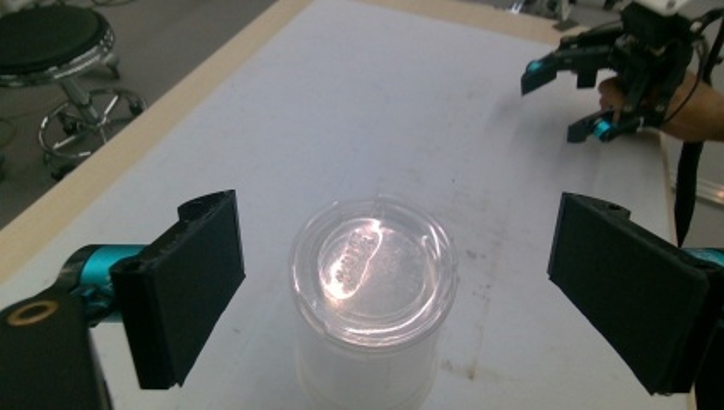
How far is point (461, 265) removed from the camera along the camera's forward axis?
311 mm

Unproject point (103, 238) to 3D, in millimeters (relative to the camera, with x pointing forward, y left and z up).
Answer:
(320, 226, -29)

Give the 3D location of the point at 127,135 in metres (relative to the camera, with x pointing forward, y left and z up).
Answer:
(0.424, 0.271, 0.080)

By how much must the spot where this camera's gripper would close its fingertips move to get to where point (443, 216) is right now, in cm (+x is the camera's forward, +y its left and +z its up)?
(22.8, -6.5, -0.3)

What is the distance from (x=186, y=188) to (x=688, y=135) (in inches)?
19.70

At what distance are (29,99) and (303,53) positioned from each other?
5.069ft

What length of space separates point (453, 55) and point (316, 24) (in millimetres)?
206

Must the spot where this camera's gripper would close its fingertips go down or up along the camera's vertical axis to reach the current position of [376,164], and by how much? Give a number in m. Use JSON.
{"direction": "up", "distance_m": 0.048}

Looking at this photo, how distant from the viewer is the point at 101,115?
114.3 centimetres

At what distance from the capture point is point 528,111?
436 millimetres

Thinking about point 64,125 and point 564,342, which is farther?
point 64,125

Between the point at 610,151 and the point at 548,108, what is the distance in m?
0.084

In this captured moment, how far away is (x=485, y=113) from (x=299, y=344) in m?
0.326

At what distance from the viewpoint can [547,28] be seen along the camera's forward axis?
575mm

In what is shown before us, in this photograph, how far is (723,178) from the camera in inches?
42.05

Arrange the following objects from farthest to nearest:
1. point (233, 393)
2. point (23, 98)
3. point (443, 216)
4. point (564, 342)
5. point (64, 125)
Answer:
point (23, 98) → point (64, 125) → point (443, 216) → point (564, 342) → point (233, 393)

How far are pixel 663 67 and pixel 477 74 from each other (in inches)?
7.90

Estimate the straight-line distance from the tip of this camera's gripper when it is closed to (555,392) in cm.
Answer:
22.3

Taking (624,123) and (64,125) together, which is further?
(64,125)

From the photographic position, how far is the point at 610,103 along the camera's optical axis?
36.6cm

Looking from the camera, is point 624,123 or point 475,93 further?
point 475,93

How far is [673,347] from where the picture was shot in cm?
6.6

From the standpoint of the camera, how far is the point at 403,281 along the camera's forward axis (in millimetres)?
221

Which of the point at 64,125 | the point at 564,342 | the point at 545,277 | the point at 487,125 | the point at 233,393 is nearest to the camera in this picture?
the point at 233,393

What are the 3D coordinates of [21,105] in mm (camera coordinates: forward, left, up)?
(1412, 1308, 384)

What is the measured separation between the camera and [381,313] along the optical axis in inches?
8.01

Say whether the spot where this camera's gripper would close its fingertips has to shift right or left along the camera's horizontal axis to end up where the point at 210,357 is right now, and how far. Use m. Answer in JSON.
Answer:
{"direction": "left", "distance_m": 0.117}
